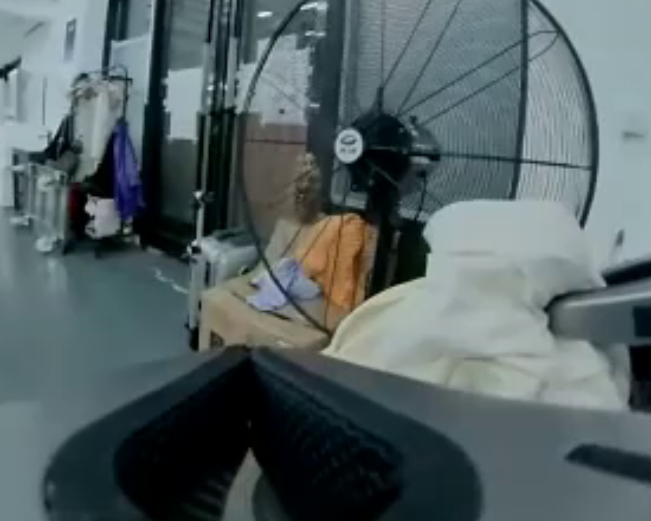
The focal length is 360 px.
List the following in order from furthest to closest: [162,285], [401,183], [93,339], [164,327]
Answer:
[162,285]
[164,327]
[93,339]
[401,183]

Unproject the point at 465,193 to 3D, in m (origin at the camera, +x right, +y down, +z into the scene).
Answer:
(0.642, -0.285, 1.622)

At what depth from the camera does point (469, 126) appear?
1.53 m

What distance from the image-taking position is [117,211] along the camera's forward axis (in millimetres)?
2492

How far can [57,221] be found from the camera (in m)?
2.39

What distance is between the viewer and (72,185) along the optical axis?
2409mm

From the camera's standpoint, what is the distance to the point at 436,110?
1.58 metres

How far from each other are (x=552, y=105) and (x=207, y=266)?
1.47 metres

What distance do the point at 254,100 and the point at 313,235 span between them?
1138 mm

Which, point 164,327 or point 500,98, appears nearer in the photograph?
point 500,98

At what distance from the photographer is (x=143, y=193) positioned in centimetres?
267.6

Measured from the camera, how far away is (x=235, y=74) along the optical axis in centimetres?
205.6

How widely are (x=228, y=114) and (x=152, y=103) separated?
0.89 meters

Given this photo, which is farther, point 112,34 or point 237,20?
point 112,34

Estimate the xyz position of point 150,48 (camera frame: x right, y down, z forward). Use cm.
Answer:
(-138.9, -170.3, 231.8)

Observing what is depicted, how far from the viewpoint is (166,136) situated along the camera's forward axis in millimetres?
2545

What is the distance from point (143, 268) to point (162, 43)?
1.85 meters

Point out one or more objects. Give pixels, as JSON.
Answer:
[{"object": "cloth", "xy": [486, 301]}]
